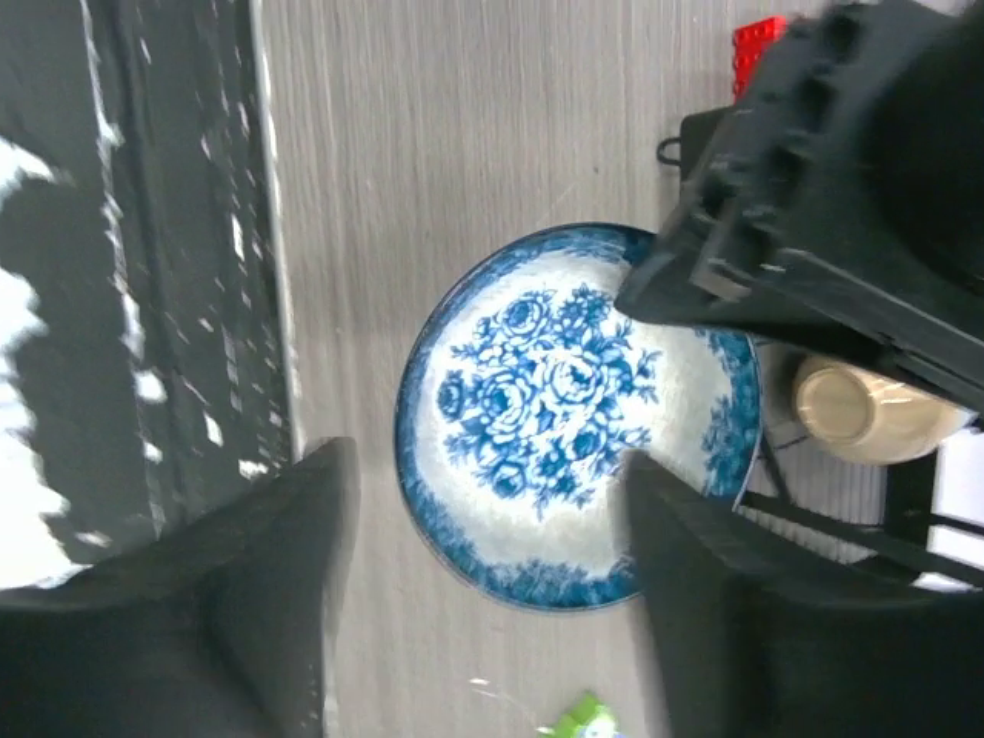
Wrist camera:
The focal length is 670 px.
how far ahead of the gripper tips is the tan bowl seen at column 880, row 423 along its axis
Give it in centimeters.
19.0 cm.
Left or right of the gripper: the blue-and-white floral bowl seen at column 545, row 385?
Right.
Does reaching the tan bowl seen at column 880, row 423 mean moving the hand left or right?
Right.
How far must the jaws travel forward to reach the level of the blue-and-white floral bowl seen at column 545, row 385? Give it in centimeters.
6.8 cm.
